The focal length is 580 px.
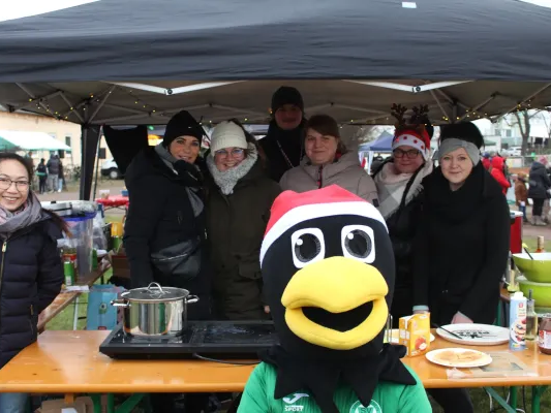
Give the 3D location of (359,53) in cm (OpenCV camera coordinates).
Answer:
(35, -64, 240)

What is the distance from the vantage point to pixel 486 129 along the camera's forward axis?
52907 mm

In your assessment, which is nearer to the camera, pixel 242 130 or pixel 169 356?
pixel 169 356

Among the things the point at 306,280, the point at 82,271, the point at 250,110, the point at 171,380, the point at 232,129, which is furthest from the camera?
the point at 250,110

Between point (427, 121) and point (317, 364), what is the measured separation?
287 centimetres

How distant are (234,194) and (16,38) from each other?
1214 millimetres

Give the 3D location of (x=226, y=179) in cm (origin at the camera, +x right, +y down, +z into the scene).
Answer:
(-25, -14, 293)

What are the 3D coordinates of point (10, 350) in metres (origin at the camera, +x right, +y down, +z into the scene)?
(-1.16, 0.63, 2.53)

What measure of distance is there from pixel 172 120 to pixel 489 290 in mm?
1838

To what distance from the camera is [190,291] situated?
9.71 ft

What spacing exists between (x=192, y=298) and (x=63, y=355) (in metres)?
0.59

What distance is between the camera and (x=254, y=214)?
2.96 metres

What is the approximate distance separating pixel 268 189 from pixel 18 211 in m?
1.20

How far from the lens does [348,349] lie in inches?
56.4

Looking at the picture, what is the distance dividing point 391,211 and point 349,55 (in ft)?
3.48

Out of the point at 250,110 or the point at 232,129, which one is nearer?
the point at 232,129

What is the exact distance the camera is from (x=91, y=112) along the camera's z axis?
5.32 m

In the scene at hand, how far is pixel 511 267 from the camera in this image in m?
3.70

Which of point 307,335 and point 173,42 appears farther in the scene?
point 173,42

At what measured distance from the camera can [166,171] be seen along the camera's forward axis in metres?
2.92

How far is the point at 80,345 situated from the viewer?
2.58 metres

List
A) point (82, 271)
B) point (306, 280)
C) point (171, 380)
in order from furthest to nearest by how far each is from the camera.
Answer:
point (82, 271)
point (171, 380)
point (306, 280)

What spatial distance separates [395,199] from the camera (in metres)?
3.17
